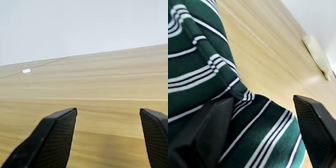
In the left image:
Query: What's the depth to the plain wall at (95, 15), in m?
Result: Close to 0.586 m.
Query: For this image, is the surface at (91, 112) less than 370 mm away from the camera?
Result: yes
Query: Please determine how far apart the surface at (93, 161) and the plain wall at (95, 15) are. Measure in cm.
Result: Roughly 59.7 cm.
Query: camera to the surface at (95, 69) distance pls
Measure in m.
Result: Its depth is about 0.411 m.
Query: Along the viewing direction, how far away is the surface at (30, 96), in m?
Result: The surface at (30, 96) sits about 0.314 m away.
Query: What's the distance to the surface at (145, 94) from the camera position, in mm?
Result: Approximately 202 mm.
